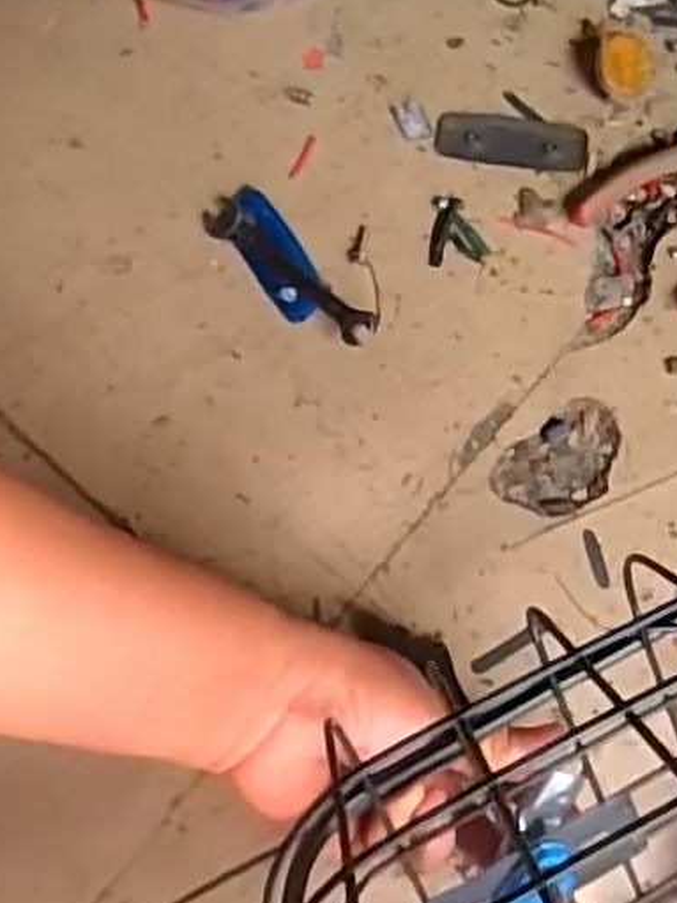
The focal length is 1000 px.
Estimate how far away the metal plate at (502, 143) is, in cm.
57.8
